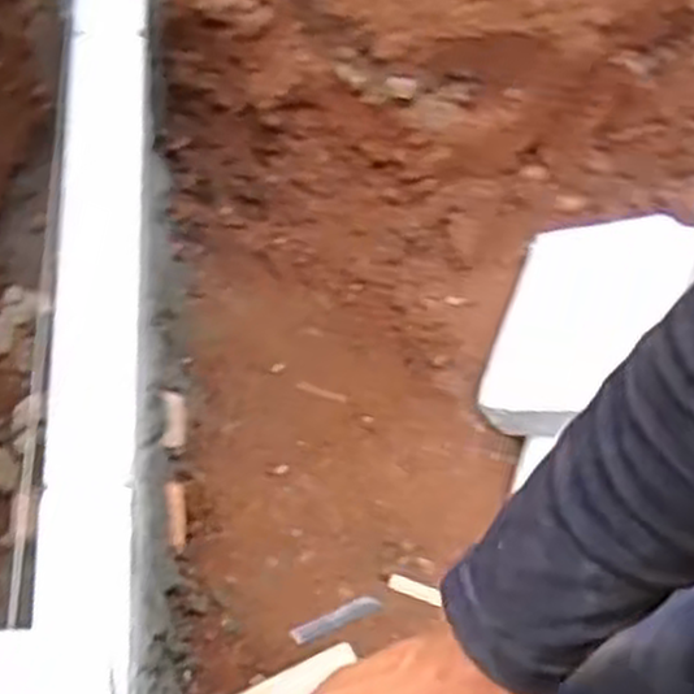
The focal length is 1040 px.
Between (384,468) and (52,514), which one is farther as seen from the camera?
(384,468)

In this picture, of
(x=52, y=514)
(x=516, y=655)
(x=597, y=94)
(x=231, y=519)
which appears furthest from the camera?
(x=597, y=94)

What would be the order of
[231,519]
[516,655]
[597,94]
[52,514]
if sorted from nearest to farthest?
[516,655], [52,514], [231,519], [597,94]

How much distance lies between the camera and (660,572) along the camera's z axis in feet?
1.389

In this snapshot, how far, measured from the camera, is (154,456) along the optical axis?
1.393m

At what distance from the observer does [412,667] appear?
46.4cm

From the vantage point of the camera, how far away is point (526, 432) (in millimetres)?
1475

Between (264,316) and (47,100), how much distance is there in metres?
0.469

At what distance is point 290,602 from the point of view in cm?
135.6

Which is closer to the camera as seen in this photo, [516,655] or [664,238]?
[516,655]

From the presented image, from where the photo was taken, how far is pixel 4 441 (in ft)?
4.543

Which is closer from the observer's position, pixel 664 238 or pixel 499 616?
pixel 499 616

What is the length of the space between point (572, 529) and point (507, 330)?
3.683 ft

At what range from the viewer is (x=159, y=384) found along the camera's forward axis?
1.453 m

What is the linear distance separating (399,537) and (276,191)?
562 millimetres

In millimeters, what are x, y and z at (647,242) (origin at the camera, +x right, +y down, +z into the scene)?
(400, -137, 1505)

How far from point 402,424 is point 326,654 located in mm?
373

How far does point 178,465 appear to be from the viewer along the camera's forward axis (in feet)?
4.669

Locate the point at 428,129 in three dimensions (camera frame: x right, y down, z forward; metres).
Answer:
(0.108, -0.302, 1.522)

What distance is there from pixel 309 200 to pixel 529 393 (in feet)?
1.458

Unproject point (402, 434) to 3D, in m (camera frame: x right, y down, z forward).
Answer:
(0.076, 0.130, 1.528)

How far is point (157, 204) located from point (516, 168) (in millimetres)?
553

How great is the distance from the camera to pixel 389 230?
1559mm
